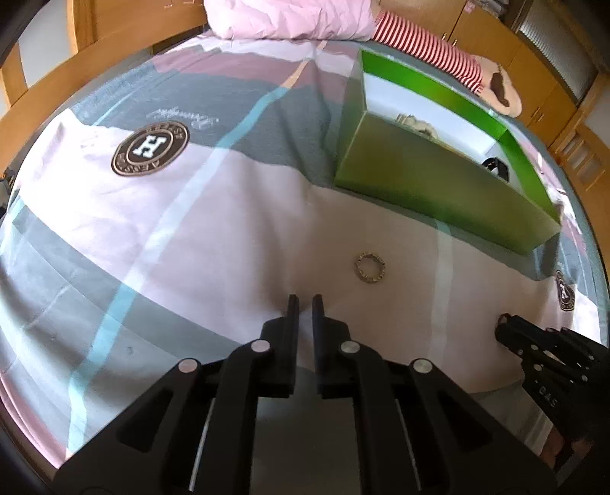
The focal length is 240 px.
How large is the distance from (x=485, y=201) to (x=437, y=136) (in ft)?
0.307

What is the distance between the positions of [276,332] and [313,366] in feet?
0.145

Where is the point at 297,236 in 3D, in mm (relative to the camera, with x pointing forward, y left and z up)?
(154, 5, 4)

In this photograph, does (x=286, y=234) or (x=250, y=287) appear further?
(x=286, y=234)

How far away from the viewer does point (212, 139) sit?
0.186 m

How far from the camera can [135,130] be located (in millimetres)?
179

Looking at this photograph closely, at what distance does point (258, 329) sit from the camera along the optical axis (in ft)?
0.401

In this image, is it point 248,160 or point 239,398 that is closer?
point 239,398

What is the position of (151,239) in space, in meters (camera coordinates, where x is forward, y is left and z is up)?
(0.133, 0.103, 0.002)

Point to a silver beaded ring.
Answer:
[369,269]

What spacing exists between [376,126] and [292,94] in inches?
6.78

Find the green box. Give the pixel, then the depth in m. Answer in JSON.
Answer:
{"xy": [438, 183], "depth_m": 0.155}

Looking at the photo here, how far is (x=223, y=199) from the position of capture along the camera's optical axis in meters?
0.157

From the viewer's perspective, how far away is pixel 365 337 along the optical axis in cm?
13.1

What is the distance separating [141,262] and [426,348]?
0.652 ft

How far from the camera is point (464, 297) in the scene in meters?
0.158

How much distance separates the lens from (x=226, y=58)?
0.970 ft

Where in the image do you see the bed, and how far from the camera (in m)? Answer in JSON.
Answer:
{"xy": [190, 213], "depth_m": 0.148}

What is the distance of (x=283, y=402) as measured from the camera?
0.344 ft
